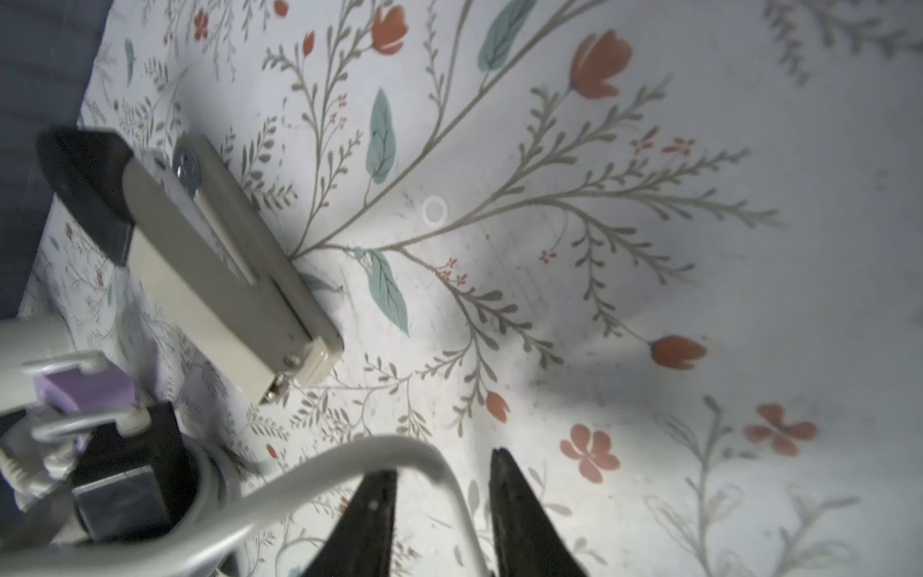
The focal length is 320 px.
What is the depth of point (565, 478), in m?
0.106
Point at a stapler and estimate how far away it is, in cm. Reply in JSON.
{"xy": [190, 239], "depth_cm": 13.7}
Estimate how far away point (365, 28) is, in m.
0.119
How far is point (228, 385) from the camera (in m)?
0.207
